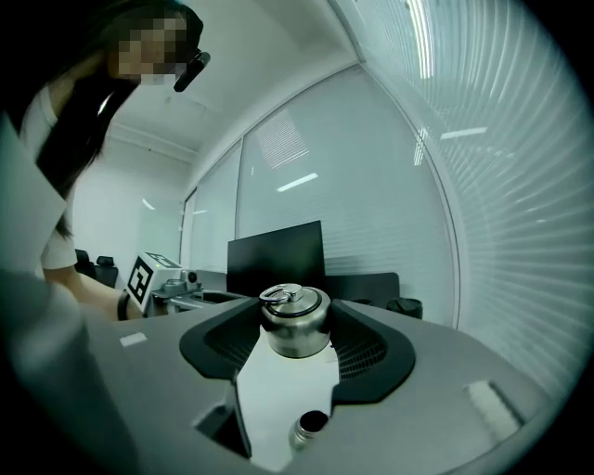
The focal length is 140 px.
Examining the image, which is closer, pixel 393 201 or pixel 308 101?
pixel 393 201

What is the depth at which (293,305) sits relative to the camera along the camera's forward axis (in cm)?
9.5

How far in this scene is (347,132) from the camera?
635mm

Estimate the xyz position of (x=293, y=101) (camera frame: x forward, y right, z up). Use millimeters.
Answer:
(925, -25, 1089)

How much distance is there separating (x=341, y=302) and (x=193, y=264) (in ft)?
7.020

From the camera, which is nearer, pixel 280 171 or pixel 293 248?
pixel 293 248

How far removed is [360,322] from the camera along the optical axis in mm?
68

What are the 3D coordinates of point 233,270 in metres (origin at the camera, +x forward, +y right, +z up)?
(0.741, -0.359, -0.222)

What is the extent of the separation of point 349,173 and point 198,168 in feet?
8.273

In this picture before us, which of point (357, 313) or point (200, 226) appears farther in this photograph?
point (200, 226)

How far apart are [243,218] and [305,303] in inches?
41.20

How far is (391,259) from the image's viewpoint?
0.476 m

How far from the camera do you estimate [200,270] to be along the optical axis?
1343 mm

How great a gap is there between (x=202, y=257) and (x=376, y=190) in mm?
1765

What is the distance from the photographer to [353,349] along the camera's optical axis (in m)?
0.070

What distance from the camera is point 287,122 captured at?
3.023 feet

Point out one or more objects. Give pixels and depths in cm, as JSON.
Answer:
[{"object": "lid", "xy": [294, 319], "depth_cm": 8.8}]

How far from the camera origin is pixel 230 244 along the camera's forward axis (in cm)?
79.3
